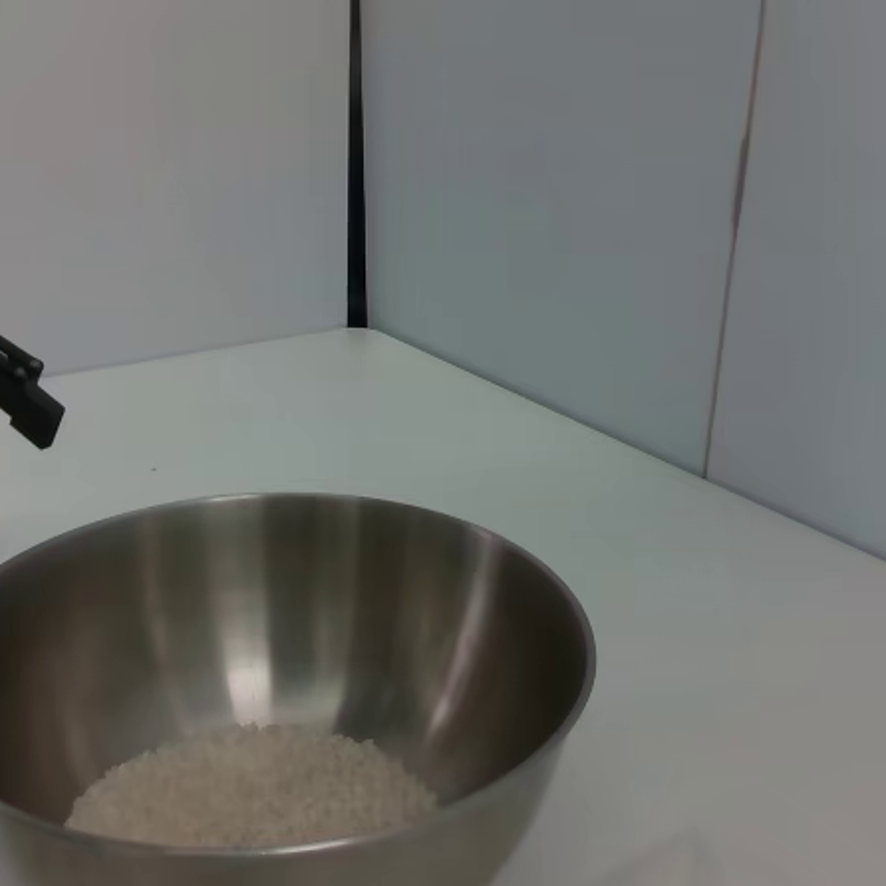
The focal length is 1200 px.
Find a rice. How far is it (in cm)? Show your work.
Location: (251, 785)
Opposite edges: (83, 796), (418, 780)
Size in the image = √((418 − 83)² + (796 − 780)²) = 335 px
True size ≈ 12.5 cm
Distance = focal length × true size ÷ size in the image = 1200 × 12.5 ÷ 335 = 44.8 cm
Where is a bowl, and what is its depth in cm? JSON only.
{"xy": [263, 598], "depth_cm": 50.2}
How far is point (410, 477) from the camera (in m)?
0.744
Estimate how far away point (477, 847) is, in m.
0.347
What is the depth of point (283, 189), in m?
0.949
